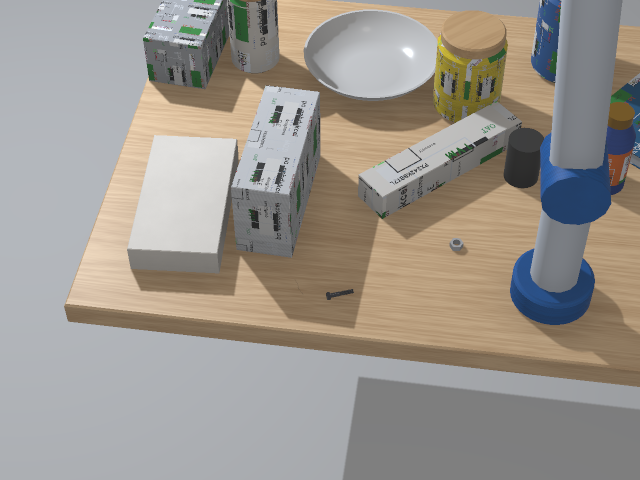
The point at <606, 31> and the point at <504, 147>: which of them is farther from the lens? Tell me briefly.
the point at <504, 147>
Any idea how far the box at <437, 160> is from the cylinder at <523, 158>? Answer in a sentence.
I'd say 0.1 m.
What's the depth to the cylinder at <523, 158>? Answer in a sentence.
The camera is 1.3 m from the cylinder at <523, 158>.
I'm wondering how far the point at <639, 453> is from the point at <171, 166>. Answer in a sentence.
They're about 0.9 m apart.
